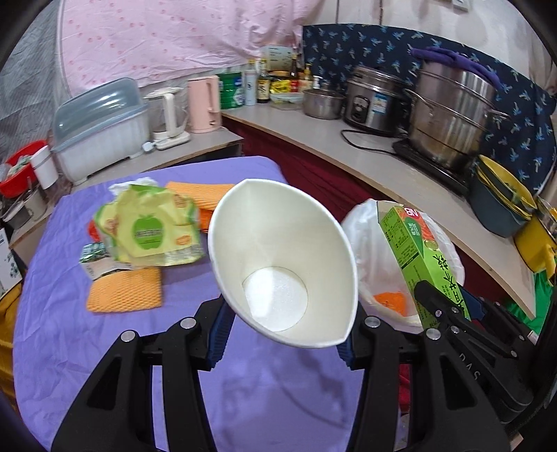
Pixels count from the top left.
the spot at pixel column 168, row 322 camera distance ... 9.3 inches
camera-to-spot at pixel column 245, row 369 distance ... 8.2 inches
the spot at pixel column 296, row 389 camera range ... 7.6 inches
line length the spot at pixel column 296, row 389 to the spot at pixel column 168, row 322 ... 7.2 inches
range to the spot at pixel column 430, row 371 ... 1.7 inches
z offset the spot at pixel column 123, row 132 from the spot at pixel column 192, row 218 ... 10.9 inches
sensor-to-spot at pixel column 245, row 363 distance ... 8.4 inches
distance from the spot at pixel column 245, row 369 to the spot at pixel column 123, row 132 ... 30.2 inches
